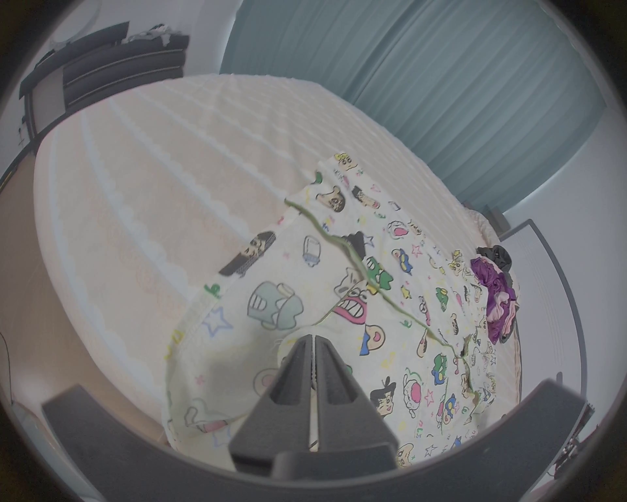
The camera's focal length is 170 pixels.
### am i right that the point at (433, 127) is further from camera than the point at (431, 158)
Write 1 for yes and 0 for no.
0

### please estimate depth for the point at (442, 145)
Roughly 1.004 m from the viewpoint.

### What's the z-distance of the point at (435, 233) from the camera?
Somewhere near 0.397 m.

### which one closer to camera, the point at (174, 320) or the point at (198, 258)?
the point at (174, 320)

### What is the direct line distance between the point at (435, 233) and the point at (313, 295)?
My estimate is 0.420 m.

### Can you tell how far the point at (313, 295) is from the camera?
Approximately 0.158 m.

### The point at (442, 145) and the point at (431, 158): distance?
roughly 0.145 m

